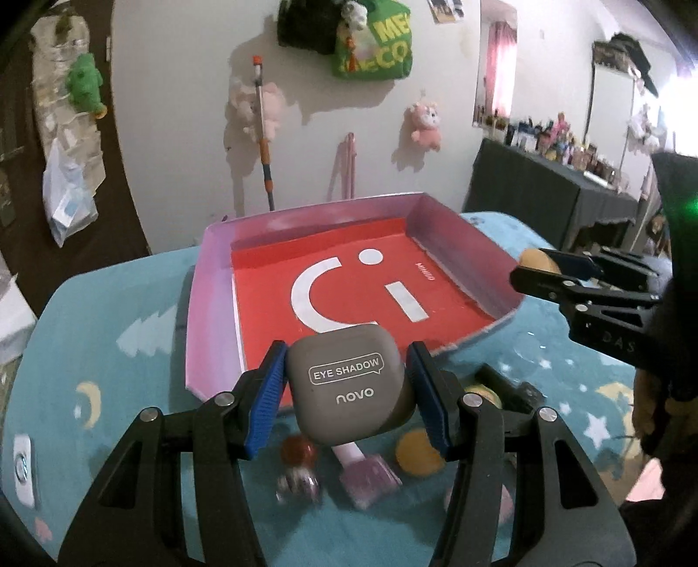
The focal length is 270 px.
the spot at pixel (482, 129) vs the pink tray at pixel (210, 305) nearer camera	The pink tray at pixel (210, 305).
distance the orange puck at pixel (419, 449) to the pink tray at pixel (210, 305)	0.218 m.
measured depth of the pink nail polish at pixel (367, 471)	0.147 m.
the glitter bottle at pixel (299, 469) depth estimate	0.144 m.
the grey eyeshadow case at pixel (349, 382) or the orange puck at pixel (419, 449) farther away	The orange puck.
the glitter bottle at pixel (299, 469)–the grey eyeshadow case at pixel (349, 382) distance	0.104 m.
